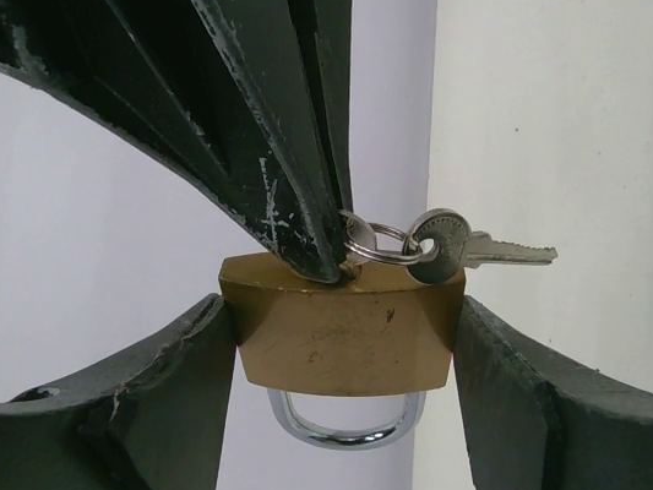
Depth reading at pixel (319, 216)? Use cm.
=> 11.0 centimetres.
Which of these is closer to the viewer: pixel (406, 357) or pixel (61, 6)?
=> Pixel (61, 6).
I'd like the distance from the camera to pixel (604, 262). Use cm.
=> 34.6 centimetres.
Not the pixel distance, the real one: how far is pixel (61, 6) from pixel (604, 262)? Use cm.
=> 36.3 centimetres.
